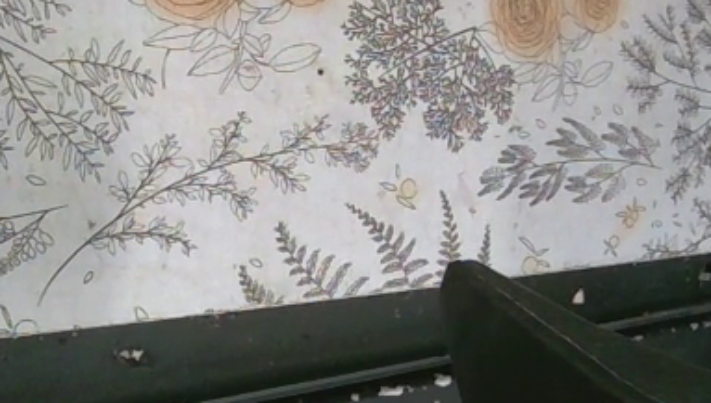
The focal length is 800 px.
Q: What's the range from the camera to the spot at column 90, row 283? Use centimeters. A rough figure will do. Don't use digits.
A: twenty-three centimetres
Q: Distance of the spot at column 524, row 49 from camera < 79 centimetres?
A: yep
Q: Depth ordering question: the spot at column 637, row 238 in front of the spot at column 106, row 353 relative to the camera?
A: nope
Q: What is the depth value of the spot at column 168, row 147? Use centimeters. A rough figure will do. Don't use digits.
A: twenty-four centimetres
Q: please estimate depth for the spot at column 292, row 84
Use centimeters. A rough figure will do. Don't use digits.
A: twenty-seven centimetres
Q: What's the range from the camera to the spot at column 54, row 374? Use centimeters. A rough figure will do. Don't use digits.
A: twenty-three centimetres
